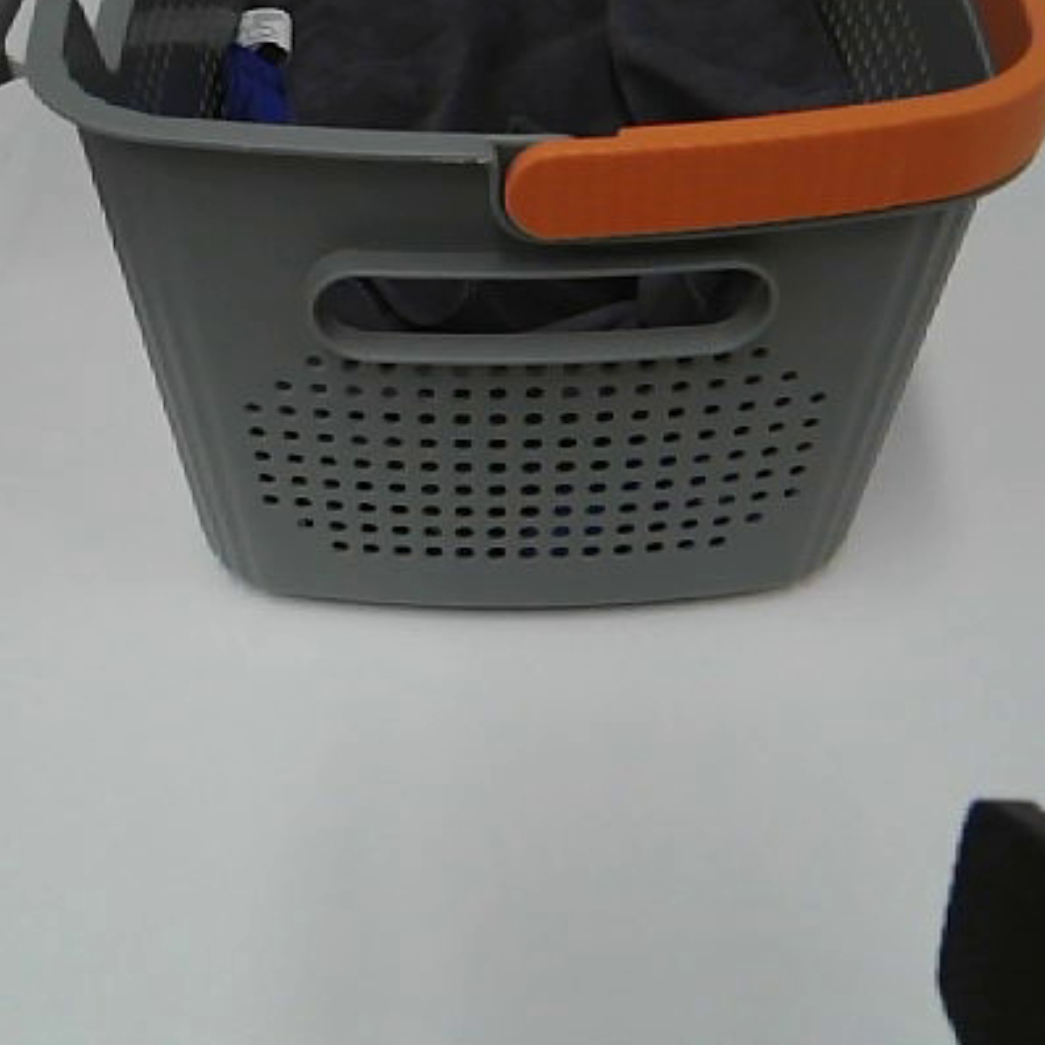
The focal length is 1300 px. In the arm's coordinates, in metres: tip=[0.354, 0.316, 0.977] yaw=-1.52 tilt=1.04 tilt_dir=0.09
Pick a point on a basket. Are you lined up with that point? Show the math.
Basket: pixel (535, 459)
Where the gripper would land if lowered straight down: below the picture
Gap right in the picture ≈ 0.022 m
Gap up in the picture ≈ 0.211 m
Picture right, in the arm's axes = (cos(yaw), sin(yaw)) = (cos(-1.52), sin(-1.52)) = (0.051, -0.999)
Picture up, in the arm's axes = (-sin(yaw), cos(yaw)) = (0.999, 0.051)
Move = gap right × picture right + gap up × picture up = 0.022 × (0.051, -0.999) + 0.211 × (0.999, 0.051) = (0.212, -0.011) m
New position = tip + move = (0.354, 0.316) + (0.212, -0.011) = (0.566, 0.305) m
Length of the move = √(0.212² + (-0.011)²) = 0.212 m
Lined up (within 0.02 m)? 0.212 ≥ 0.02, so no
